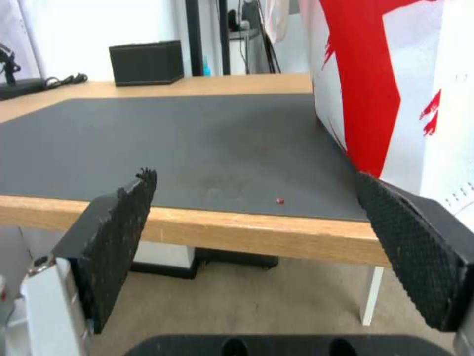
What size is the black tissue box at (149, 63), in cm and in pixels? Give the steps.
True size ≈ 22.9 cm
Edge pixels: (112, 67), (182, 61)
Size in the image = √((182 - 112)² + (67 - 61)²) = 70 px
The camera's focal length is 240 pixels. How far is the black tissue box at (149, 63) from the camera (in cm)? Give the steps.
Depth = focal length × true size / size in the image = 240 × 22.9 / 70 = 78.5 cm
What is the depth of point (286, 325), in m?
1.024
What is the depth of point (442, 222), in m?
0.081
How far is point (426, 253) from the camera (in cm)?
8.0
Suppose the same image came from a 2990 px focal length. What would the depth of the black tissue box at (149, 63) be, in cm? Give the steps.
Depth = focal length × true size / size in the image = 2990 × 22.9 / 70 = 978.2 cm
